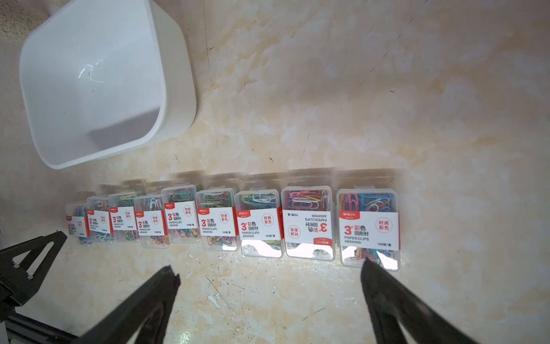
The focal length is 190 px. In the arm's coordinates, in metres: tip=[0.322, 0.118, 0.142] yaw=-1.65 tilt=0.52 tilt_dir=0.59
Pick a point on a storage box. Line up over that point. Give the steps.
Storage box: pixel (179, 113)
Going straight down, the gripper lands at: (305, 215)
Error right in the image ≈ -0.139 m
Error up in the image ≈ 0.098 m
Image right, in the arm's axes = (cos(yaw), sin(yaw)) = (cos(-1.65), sin(-1.65)) = (-0.079, -0.997)
Image up, in the arm's axes = (-sin(yaw), cos(yaw)) = (0.997, -0.079)
Move = error right × image right + error up × image up = -0.139 × (-0.079, -0.997) + 0.098 × (0.997, -0.079) = (0.109, 0.131) m
Target = tip + move = (0.322, 0.118) + (0.109, 0.131) = (0.431, 0.249) m
Distance to move = √(0.109² + 0.131²) = 0.170 m
Lined up already (within 0.02 m)? 0.170 ≥ 0.02, so no
